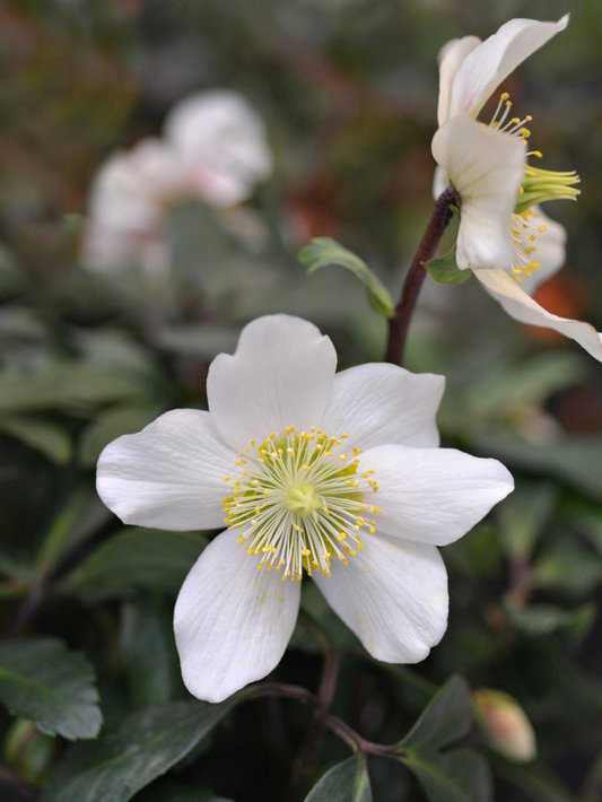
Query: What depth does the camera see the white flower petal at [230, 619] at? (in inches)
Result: 7.9 inches
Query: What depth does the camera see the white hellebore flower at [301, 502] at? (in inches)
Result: 8.2 inches
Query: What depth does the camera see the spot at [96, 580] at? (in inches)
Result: 8.7 inches
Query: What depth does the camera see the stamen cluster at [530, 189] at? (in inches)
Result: 7.9 inches
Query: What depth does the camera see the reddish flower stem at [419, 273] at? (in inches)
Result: 8.1 inches
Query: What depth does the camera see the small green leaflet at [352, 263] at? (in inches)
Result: 8.3 inches
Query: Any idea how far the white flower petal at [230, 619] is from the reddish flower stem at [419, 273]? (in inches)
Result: 2.6 inches
